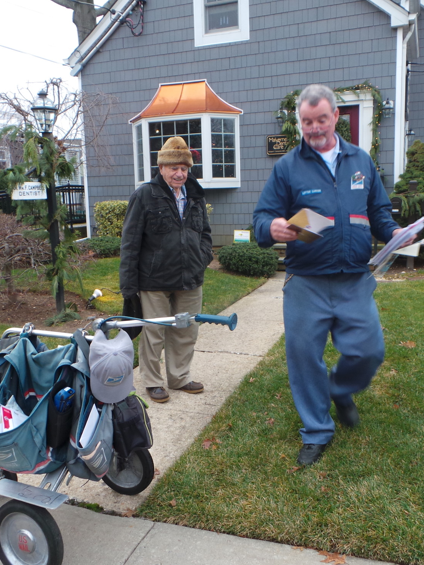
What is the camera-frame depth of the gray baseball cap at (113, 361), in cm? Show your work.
Opposite edges: (119, 331), (118, 402)
Actual size across the line of sight ~ 28.5 cm
Size in the image = sqrt((119 - 118)**2 + (402 - 331)**2) = 71 px
Focal length ~ 540 px
Distance = focal length * actual size / size in the image = 540 * 28.5 / 71 = 216.8 cm
